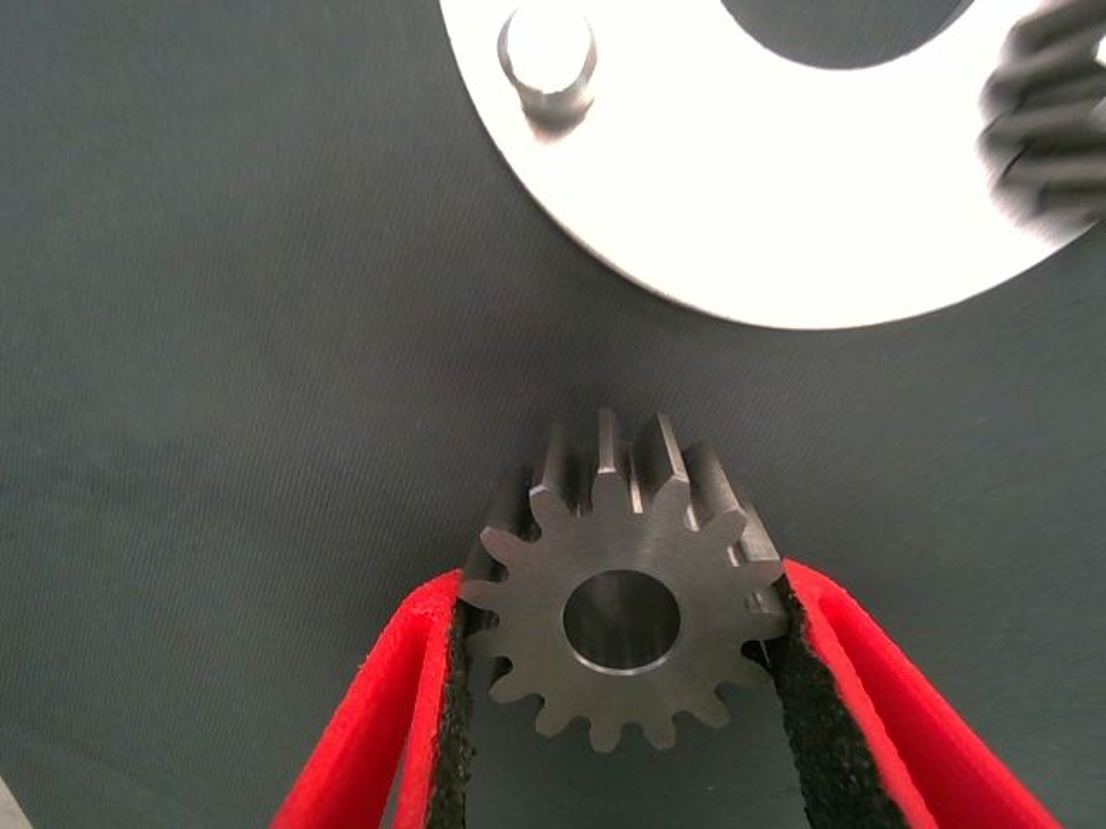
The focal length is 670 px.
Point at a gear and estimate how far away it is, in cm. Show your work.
Pixel: (619, 582)
Edges: (517, 698), (729, 486)
Span in the image = sqrt((729 - 517)^2 + (698 - 486)^2) = 300 px
Real span: about 3.9 cm
Distance from the camera = focal length * real span / span in the image = 670 * 3.9 / 300 = 8.7 cm
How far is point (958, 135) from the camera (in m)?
0.115
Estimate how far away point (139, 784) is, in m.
0.187
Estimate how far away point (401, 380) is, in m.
0.143
